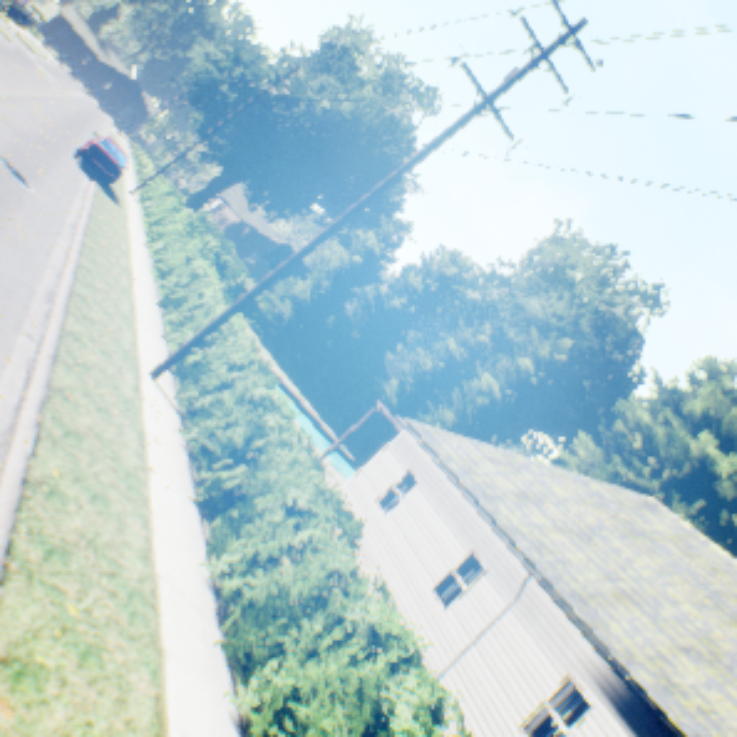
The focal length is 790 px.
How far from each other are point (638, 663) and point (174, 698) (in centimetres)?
1225

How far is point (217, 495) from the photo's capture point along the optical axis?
12.7 m

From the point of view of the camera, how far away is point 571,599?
759 inches

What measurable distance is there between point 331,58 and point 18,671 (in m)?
66.6

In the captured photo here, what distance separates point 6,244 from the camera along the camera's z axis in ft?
46.3

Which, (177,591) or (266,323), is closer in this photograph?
(177,591)

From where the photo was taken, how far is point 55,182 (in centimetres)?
2408

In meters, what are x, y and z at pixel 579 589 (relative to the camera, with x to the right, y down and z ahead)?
(5.05, 4.97, 19.80)

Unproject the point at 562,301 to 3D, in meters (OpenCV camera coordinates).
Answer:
(15.68, -5.68, 63.09)

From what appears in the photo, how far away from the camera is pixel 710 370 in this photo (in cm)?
5572

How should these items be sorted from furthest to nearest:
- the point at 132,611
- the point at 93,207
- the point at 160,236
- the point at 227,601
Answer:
the point at 160,236 → the point at 93,207 → the point at 227,601 → the point at 132,611

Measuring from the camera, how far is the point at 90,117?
67072 mm

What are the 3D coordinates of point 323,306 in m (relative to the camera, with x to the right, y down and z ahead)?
(-2.74, -4.34, 51.54)

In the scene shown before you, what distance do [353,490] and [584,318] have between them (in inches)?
1663

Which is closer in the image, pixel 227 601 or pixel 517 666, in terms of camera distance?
pixel 227 601

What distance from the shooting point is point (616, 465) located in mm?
54158

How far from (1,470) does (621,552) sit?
17.8 m

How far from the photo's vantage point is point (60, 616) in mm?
7113

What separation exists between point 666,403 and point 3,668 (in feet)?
182

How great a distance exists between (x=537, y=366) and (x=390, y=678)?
2041 inches

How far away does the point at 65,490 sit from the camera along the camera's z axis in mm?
8892

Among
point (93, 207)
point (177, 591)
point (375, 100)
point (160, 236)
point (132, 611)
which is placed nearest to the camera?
point (132, 611)

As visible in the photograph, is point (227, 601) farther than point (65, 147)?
No
